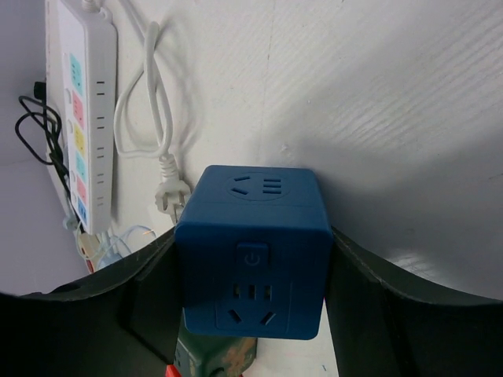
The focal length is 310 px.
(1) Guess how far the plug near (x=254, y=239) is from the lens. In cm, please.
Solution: 11.3
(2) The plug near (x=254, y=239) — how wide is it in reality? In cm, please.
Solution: 5.7
